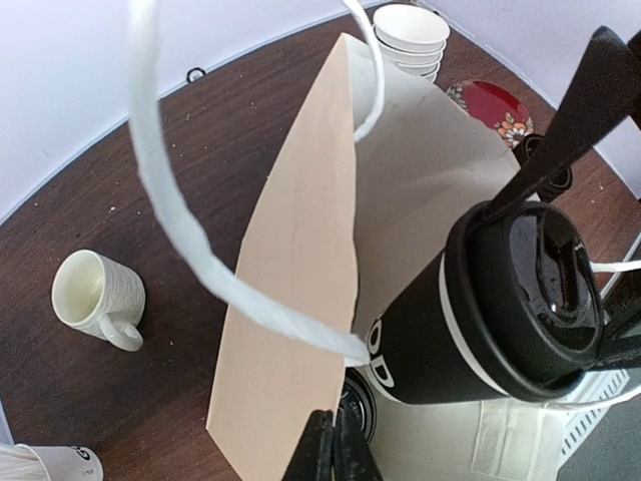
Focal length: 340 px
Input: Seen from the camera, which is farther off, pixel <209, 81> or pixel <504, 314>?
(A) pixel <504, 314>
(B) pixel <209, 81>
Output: (B)
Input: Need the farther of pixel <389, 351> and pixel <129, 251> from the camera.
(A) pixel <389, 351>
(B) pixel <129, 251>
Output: (B)
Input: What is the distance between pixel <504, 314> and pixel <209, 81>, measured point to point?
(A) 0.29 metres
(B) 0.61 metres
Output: (B)
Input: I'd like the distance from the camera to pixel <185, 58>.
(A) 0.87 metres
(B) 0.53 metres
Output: (B)
